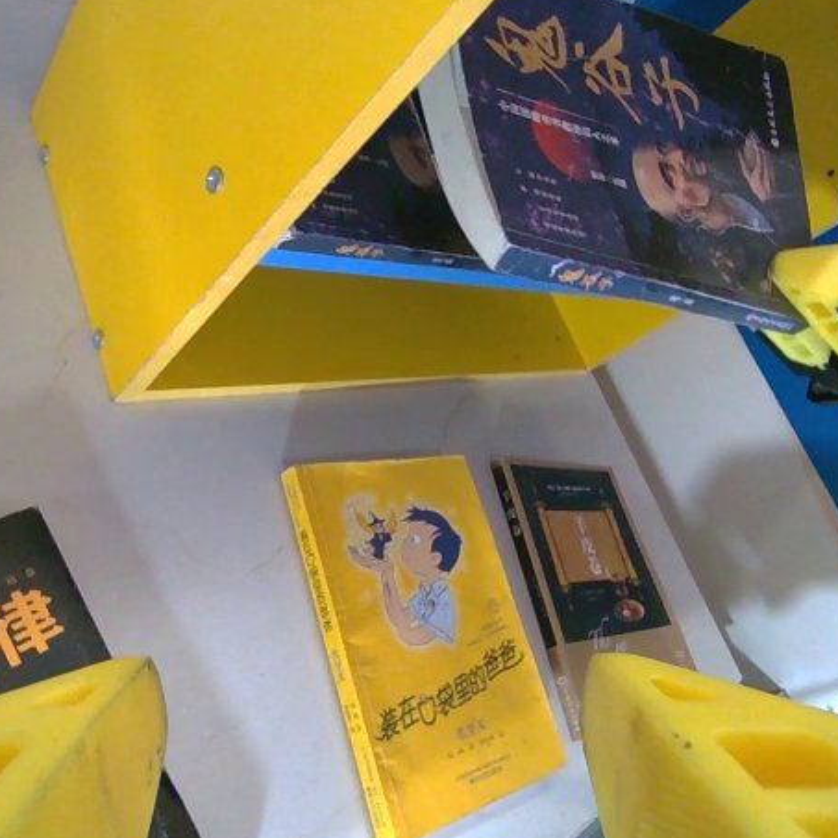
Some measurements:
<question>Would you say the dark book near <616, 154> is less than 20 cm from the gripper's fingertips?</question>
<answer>no</answer>
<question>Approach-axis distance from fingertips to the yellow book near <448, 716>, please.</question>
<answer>23.2 cm</answer>
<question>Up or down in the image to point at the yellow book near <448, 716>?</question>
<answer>down</answer>
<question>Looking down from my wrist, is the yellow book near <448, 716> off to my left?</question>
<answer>no</answer>
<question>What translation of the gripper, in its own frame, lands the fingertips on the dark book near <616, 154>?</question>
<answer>10.8 cm to the right, then 4.0 cm up, then 26.8 cm forward</answer>
